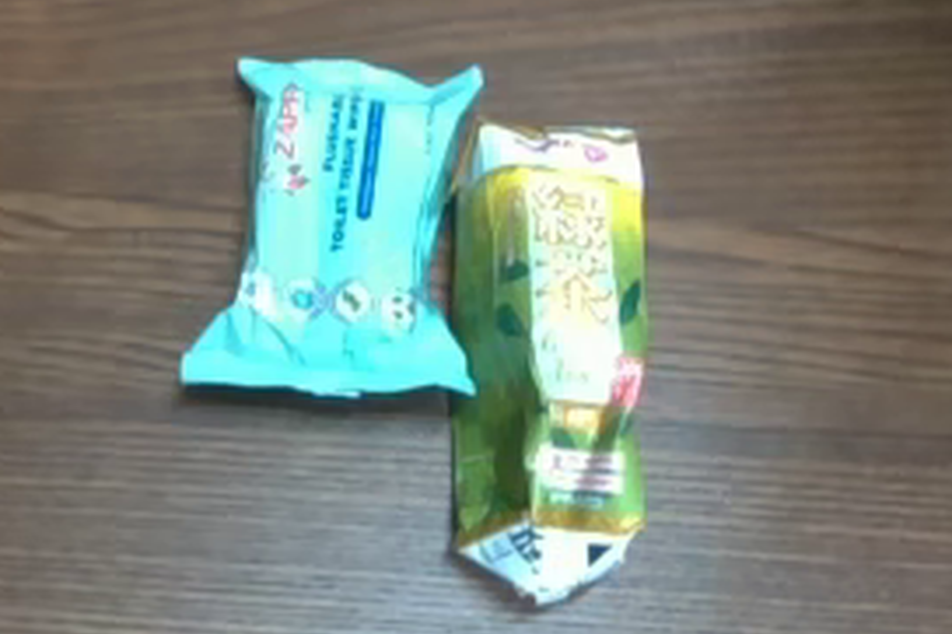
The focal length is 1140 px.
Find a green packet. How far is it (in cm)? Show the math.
Location: (554, 320)
Opposite edges: (549, 131), (549, 600)
Size in pixels = 600 - 131 = 469 px
Real size ≈ 14.0 cm
Depth = focal length × real size / size in pixels = 1140 × 14.0 / 469 = 34.0 cm
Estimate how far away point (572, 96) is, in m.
0.410
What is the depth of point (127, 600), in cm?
33.3
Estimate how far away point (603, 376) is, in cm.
31.5
